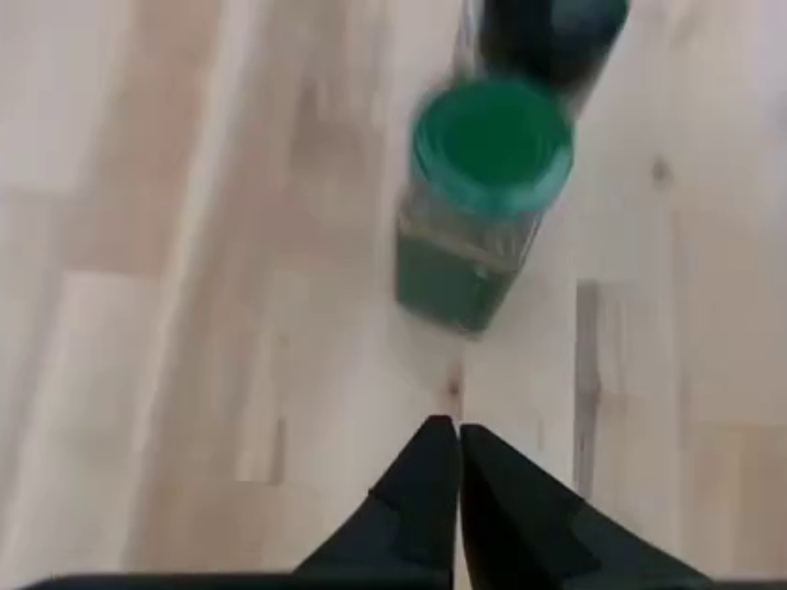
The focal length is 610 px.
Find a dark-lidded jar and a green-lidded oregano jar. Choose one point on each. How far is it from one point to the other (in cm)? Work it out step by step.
Dark-lidded jar: pixel (541, 40), depth ≈ 17.5 cm
Green-lidded oregano jar: pixel (493, 149), depth ≈ 16.3 cm
Gap across the image ≈ 3.9 cm
Depth gap = 17.5 − 16.3 = 1.2 cm
Distance = √(gap across the image² + depth gap²) = √(3.9² + 1.2²) = 4.1 cm
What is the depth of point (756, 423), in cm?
25.3
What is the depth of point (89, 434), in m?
0.24
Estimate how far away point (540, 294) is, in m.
0.27
